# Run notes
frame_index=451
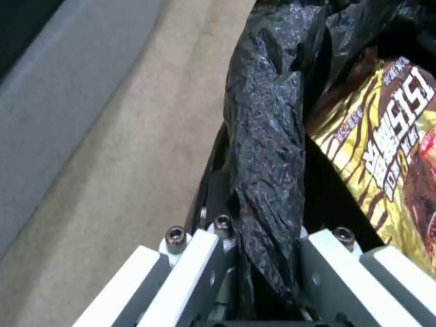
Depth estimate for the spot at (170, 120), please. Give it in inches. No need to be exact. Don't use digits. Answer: twenty-one inches
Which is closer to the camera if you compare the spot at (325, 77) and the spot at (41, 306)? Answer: the spot at (325, 77)
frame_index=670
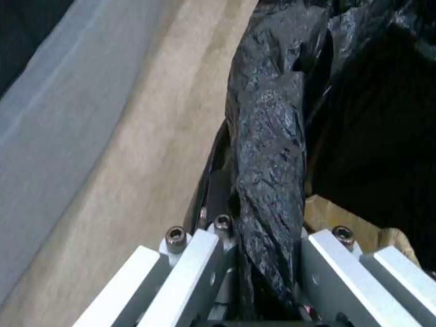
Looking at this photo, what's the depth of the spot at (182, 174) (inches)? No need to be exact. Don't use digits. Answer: nineteen inches
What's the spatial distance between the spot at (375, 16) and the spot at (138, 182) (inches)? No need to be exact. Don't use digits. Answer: seventeen inches
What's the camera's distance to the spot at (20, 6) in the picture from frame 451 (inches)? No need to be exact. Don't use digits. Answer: twelve inches
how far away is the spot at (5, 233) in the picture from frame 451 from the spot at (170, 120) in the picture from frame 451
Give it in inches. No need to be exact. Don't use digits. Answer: thirteen inches
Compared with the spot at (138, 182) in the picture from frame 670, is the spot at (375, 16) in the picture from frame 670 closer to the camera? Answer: yes
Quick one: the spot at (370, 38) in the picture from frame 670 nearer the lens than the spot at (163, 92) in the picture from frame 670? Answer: yes
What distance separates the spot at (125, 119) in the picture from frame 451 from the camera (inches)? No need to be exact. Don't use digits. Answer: twenty-one inches
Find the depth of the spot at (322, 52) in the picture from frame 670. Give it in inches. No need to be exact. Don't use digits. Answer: five inches
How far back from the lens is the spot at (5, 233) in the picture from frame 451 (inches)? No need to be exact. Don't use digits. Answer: sixteen inches
